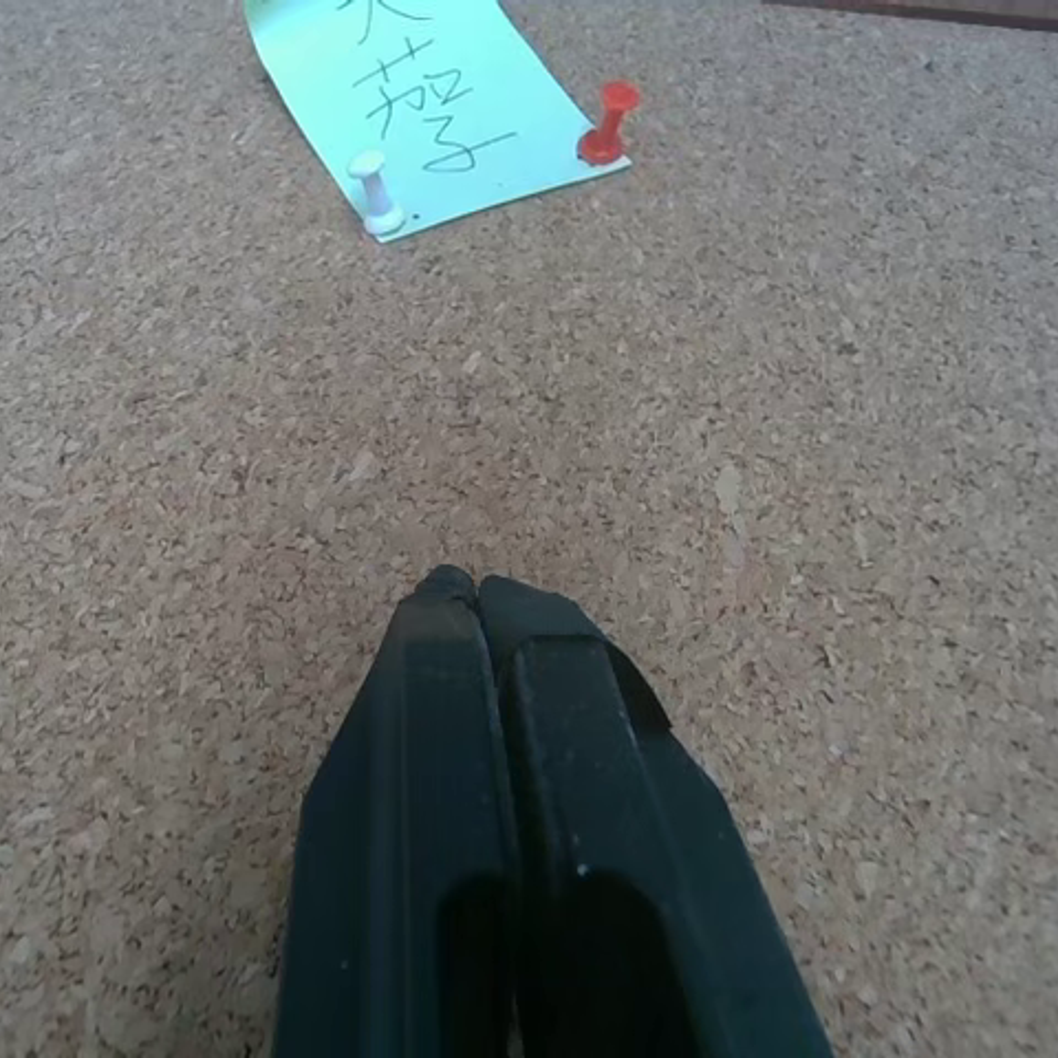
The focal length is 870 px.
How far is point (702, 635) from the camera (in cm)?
10.4
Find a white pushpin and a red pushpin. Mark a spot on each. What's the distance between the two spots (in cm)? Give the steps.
White pushpin: pixel (380, 190), depth ~ 14.5 cm
Red pushpin: pixel (605, 124), depth ~ 16.2 cm
Difference across the image ~ 4.6 cm
Depth difference = 16.2 - 14.5 = 1.7 cm
Distance = sqrt(difference across the image**2 + depth difference**2) = sqrt(4.6**2 + 1.7**2) = 4.9 cm
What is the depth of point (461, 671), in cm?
7.3
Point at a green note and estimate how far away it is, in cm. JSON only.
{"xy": [422, 100], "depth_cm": 17.2}
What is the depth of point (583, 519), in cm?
11.4
